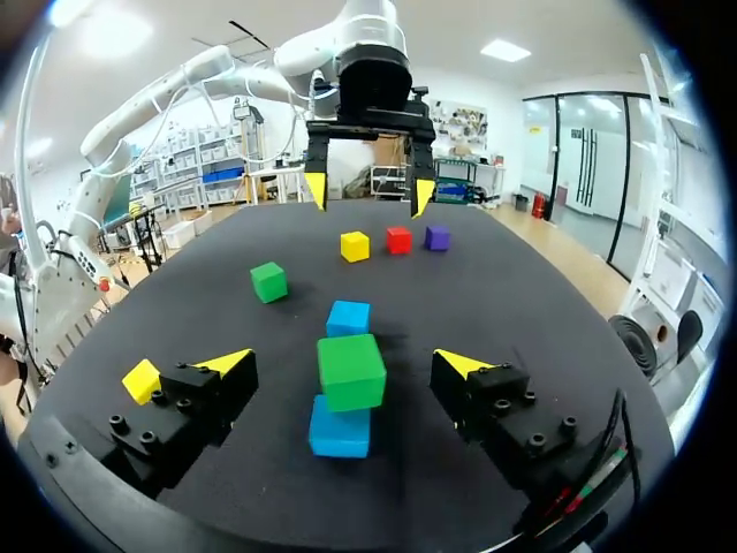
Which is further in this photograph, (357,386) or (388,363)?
(388,363)

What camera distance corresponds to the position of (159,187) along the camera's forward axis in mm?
3807

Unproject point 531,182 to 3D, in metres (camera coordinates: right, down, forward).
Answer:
(3.571, -1.691, 3.662)

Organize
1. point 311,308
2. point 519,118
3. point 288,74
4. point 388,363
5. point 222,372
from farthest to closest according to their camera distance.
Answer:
point 519,118
point 288,74
point 311,308
point 388,363
point 222,372

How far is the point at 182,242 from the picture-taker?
7.985 feet

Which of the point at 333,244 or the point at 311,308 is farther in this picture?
the point at 333,244

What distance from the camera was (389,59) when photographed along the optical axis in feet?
0.48

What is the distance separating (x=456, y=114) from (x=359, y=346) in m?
4.88

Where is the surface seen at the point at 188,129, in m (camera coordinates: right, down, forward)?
(-3.309, -2.789, 3.501)

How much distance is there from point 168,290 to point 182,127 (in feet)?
17.77

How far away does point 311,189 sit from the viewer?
0.700 ft

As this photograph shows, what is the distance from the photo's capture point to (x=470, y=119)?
355.5 centimetres

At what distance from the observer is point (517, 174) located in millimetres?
3874

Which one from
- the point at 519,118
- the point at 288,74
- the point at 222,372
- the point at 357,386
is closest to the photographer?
the point at 222,372

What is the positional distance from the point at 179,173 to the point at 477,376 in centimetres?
568.0

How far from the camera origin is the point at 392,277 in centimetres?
29.5

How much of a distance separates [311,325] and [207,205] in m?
4.82

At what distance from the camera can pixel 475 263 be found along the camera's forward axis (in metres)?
0.32

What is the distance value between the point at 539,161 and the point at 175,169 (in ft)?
23.97

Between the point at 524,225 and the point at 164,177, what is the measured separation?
22.662 feet

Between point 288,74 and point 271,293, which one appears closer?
point 271,293

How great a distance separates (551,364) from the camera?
151mm

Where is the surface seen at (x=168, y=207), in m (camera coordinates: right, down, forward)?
(-3.723, -1.210, 3.812)
